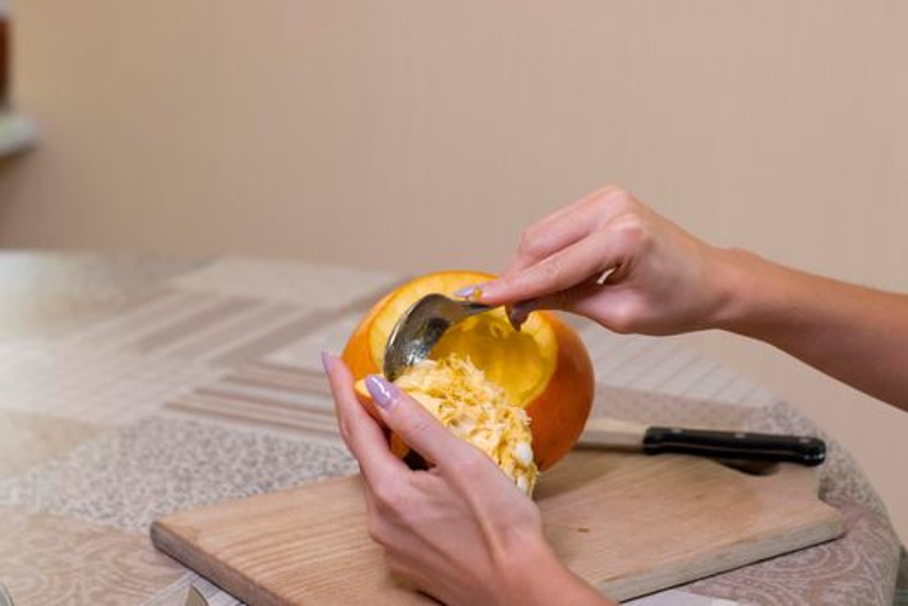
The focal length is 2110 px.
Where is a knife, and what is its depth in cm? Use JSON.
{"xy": [703, 442], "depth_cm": 145.3}
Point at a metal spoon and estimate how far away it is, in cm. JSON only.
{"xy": [424, 329], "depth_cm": 133.4}
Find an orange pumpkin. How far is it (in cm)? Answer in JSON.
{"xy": [498, 357], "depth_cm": 138.8}
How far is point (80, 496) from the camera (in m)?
1.42
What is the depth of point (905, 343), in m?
1.46
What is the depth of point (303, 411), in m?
1.60
